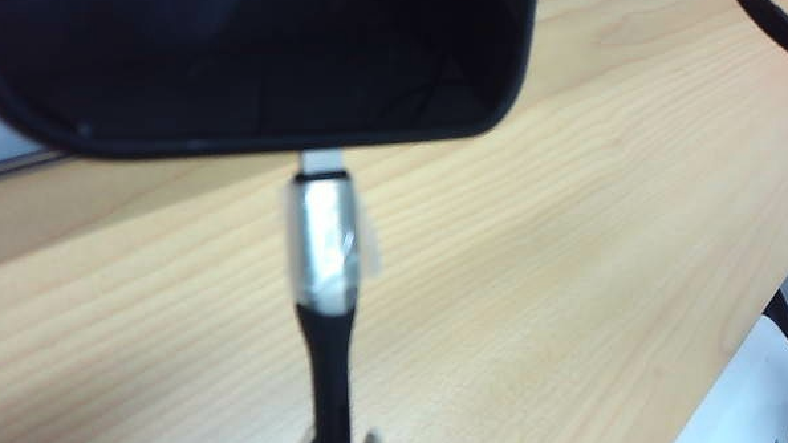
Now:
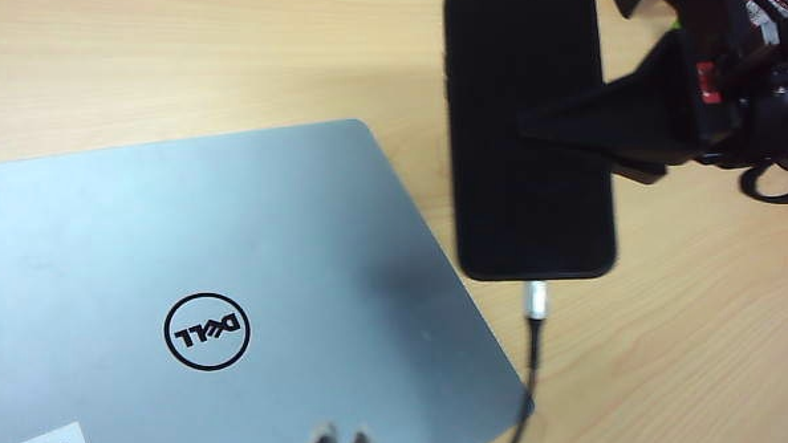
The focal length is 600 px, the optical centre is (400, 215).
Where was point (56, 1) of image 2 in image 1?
out of view
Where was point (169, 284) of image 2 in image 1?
out of view
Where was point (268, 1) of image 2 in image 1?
out of view
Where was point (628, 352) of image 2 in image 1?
[614, 26]
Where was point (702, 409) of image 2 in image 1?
[681, 107]
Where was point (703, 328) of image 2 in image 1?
[690, 29]
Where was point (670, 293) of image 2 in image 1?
out of view
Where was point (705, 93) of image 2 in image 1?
out of view
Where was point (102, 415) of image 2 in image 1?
out of view
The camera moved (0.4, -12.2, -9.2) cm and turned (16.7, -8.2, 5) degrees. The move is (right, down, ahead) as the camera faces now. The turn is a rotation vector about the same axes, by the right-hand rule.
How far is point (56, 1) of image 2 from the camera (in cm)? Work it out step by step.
Match in image 1: out of view, so can't triangulate
Estimated depth: about 38.8 cm
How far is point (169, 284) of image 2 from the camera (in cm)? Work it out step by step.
Match in image 1: out of view, so can't triangulate
Estimated depth: about 29.5 cm
